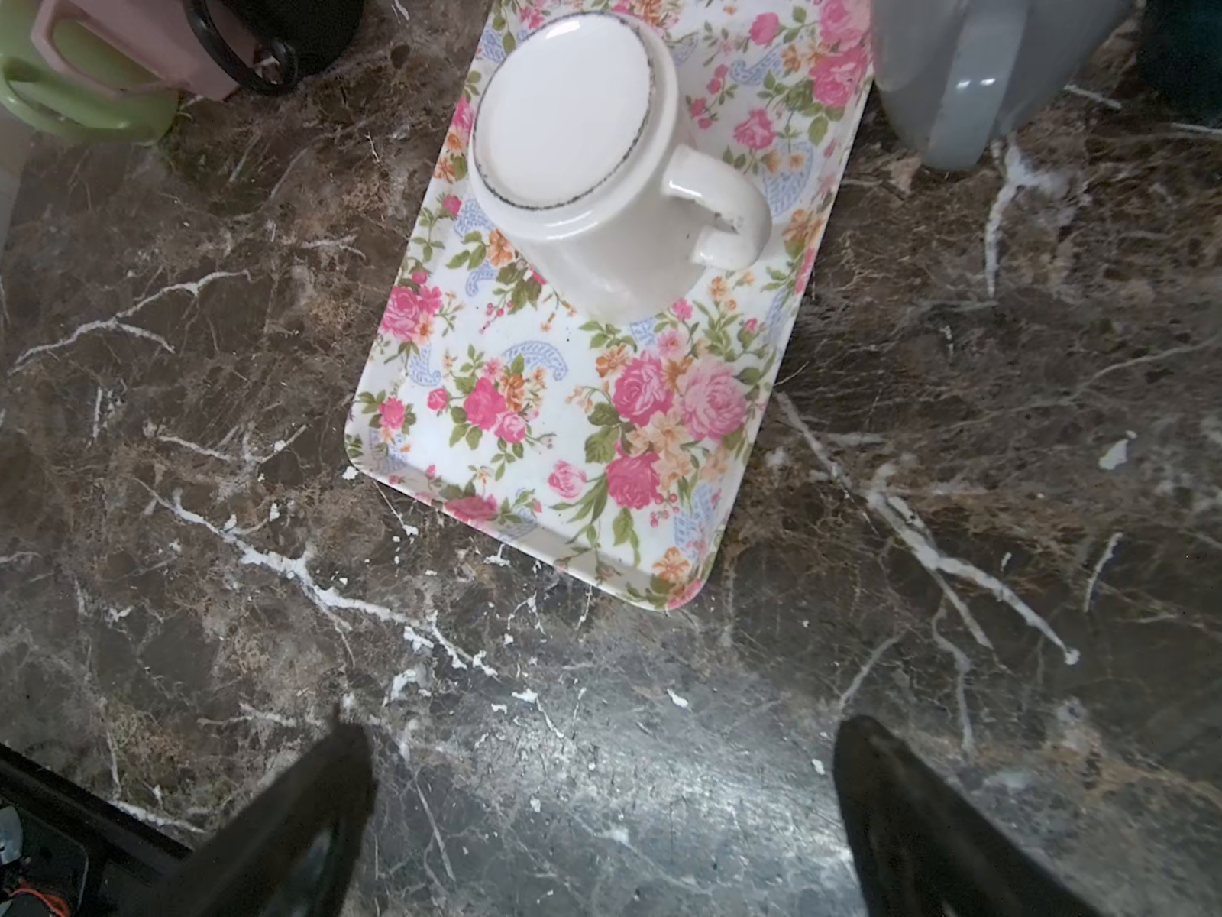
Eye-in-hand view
How wide does the white mug located at (619, 208) measure?
A) 1.6 centimeters B) 15.2 centimeters C) 3.4 centimeters D) 7.2 centimeters
-> D
How far does the pink mug located at (146, 40) sit from the white mug located at (619, 208)?
A) 165.7 centimeters B) 39.9 centimeters C) 337.6 centimeters D) 81.3 centimeters
-> B
Tell me which of the floral tray and the pink mug located at (146, 40) is more distant from the lens.
A) the pink mug B) the floral tray
-> A
Where along the depth axis is the white mug located at (619, 208), counting from the camera?
A) 17.1 centimeters B) 35.7 centimeters C) 74.8 centimeters D) 8.2 centimeters
-> A
